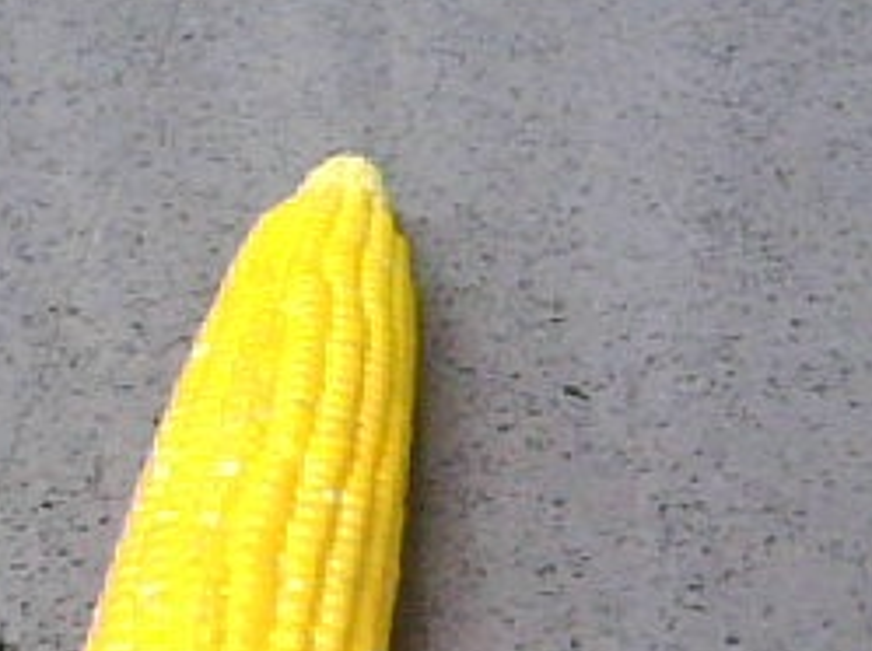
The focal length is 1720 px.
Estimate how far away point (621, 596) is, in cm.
34.2
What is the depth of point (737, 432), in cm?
37.7
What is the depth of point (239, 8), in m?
0.523
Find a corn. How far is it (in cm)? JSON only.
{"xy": [236, 645], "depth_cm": 27.7}
